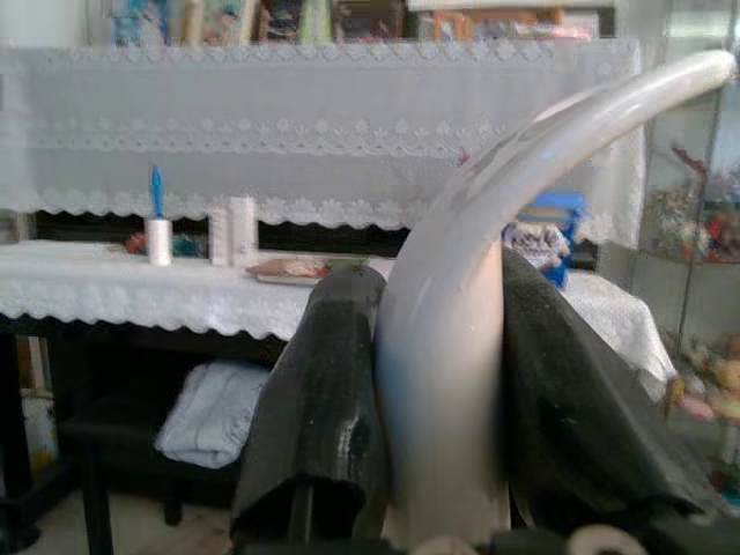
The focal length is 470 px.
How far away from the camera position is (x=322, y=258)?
3.088ft

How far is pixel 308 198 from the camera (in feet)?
3.38

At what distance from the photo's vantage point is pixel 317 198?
1026 mm

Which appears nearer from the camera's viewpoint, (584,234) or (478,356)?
(478,356)

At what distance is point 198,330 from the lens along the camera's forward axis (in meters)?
0.84

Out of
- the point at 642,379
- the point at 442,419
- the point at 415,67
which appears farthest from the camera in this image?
the point at 415,67

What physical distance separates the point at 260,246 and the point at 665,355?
827mm

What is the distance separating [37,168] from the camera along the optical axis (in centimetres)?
112.2

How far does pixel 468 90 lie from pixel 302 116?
0.35 meters

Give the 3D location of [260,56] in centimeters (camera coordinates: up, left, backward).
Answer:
(45.8, 23.3, -99.6)

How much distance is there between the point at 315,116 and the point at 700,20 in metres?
0.89

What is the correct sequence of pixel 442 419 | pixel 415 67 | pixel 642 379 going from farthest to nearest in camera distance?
pixel 415 67 → pixel 642 379 → pixel 442 419

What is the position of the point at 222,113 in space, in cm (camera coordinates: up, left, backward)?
(34.7, 32.5, -103.0)

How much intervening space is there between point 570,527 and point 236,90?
108.6cm

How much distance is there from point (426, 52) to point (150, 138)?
0.64 metres

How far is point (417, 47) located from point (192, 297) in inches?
26.03

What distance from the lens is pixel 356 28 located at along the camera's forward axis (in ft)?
4.34

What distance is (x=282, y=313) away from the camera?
83.0 centimetres

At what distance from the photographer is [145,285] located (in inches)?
34.47

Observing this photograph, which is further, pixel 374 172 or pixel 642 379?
pixel 374 172

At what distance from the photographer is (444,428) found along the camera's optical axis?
0.213 ft

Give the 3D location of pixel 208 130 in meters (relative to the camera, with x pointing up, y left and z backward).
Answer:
(0.314, 0.360, -1.042)

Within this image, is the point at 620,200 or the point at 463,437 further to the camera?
the point at 620,200
